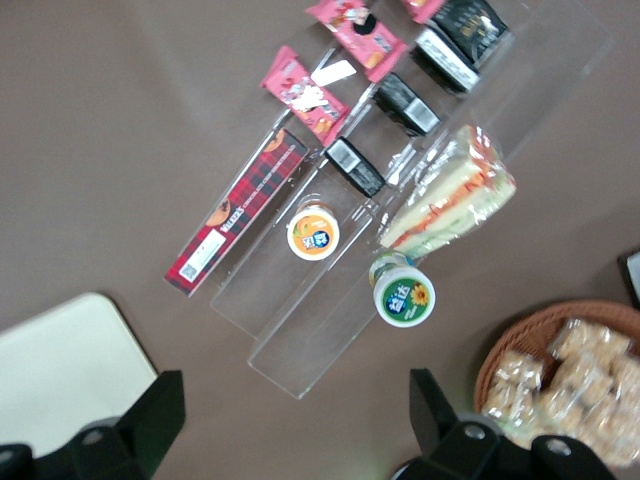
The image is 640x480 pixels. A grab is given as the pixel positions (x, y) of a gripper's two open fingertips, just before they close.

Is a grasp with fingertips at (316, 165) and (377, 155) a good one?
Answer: Yes

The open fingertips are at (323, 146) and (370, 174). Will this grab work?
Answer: No

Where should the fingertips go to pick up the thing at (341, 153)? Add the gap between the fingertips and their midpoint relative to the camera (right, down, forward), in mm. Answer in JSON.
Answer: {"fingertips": [[337, 183], [369, 150]], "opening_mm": 51, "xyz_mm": [34, -84, 442]}

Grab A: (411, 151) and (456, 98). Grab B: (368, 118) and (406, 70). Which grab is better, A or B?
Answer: B

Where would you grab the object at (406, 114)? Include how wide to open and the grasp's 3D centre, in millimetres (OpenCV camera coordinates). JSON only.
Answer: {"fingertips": [[385, 127], [418, 90]], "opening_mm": 52, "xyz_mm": [86, -147, 428]}

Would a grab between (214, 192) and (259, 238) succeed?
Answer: Yes

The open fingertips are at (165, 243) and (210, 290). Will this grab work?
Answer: No

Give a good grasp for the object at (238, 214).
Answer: [[219, 196], [258, 229]]

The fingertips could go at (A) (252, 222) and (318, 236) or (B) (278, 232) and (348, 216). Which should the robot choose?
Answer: B

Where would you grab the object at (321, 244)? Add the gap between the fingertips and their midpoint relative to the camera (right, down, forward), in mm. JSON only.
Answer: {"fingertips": [[281, 222], [346, 237]], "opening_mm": 75, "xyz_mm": [-11, -12, 431]}

